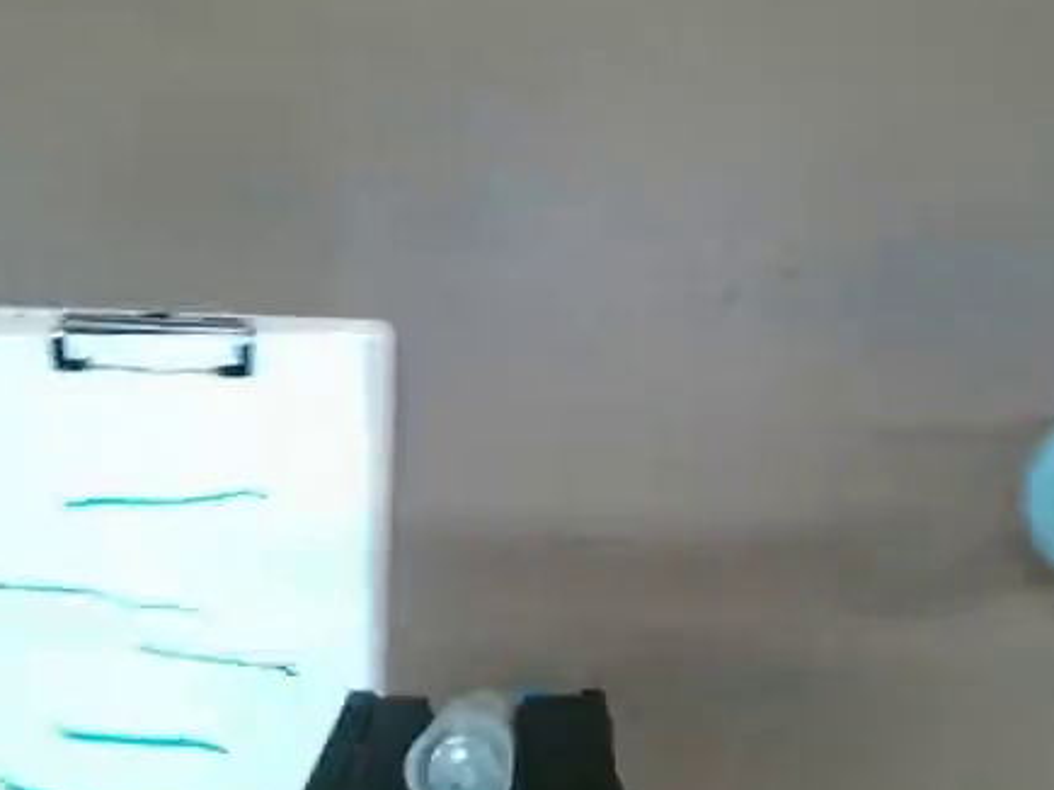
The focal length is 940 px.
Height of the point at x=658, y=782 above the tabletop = 0.0 inches
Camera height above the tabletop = 17.3 inches
